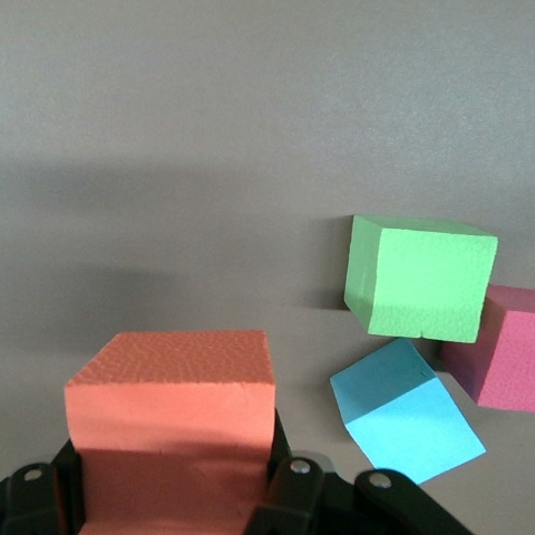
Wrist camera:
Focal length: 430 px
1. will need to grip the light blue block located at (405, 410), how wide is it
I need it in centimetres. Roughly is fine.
roughly 6 centimetres
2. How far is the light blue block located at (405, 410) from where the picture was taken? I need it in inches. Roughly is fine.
roughly 10 inches
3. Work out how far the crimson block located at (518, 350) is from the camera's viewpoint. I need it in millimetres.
roughly 232 millimetres
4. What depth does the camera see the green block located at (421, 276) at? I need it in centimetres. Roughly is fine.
roughly 23 centimetres
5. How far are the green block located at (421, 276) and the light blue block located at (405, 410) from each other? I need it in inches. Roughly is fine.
roughly 3 inches
